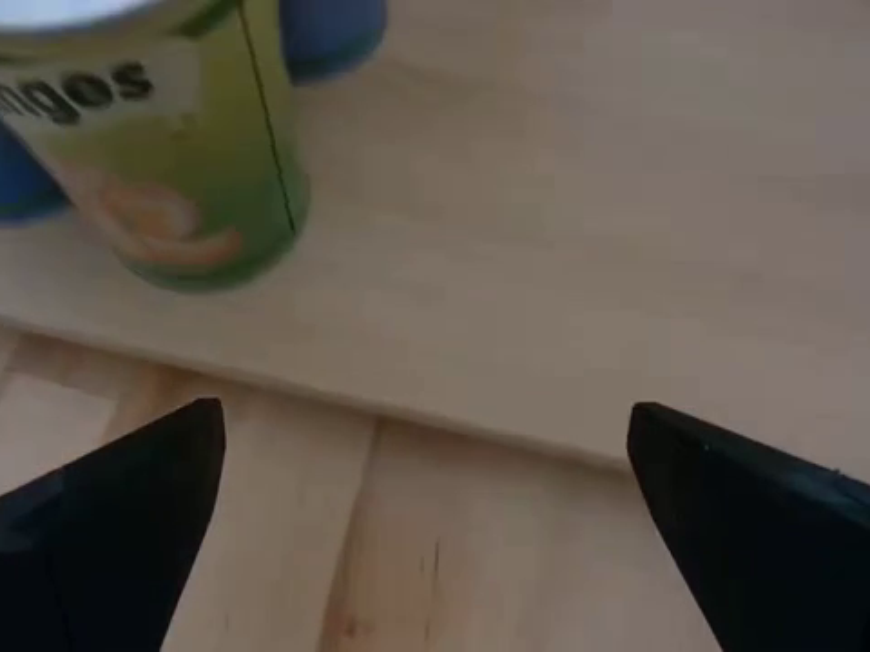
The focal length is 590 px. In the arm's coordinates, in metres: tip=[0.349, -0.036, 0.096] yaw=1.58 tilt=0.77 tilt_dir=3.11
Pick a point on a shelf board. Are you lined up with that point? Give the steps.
Shelf board: at (635, 200)
Spot straight below the gripper: (403, 509)
Offset right in the image ≈ 0.082 m
Offset up in the image ≈ 0.101 m
Image right, in the arm's axes = (cos(yaw), sin(yaw)) = (cos(1.58), sin(1.58)) = (-0.009, 1.000)
Image up, in the arm's axes = (-sin(yaw), cos(yaw)) = (-1.000, -0.009)
Move = offset right × image right + offset up × image up = 0.082 × (-0.009, 1.000) + 0.101 × (-1.000, -0.009) = (-0.102, 0.081) m
New position = tip + move = (0.349, -0.036) + (-0.102, 0.081) = (0.247, 0.045) m
Distance to move = √((-0.102)² + 0.081²) = 0.130 m
Lined up (within 0.02 m)? 0.130 ≥ 0.02, so no
